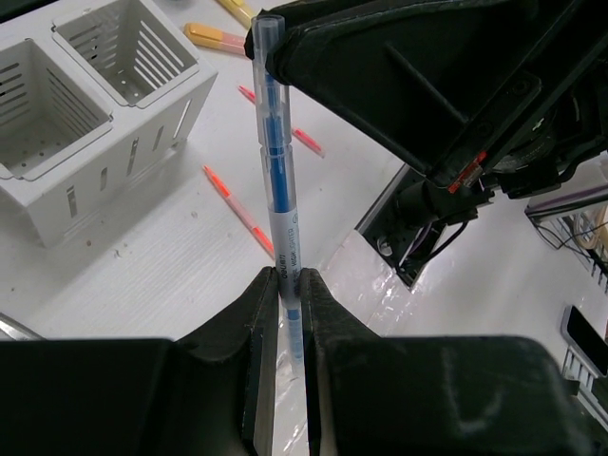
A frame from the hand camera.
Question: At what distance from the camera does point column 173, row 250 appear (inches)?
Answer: 15.7

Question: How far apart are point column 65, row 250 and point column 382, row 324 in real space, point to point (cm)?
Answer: 38.8

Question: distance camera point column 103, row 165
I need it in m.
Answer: 0.284

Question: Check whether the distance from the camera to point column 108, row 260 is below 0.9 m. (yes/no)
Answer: yes

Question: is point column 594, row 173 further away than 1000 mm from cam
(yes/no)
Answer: no

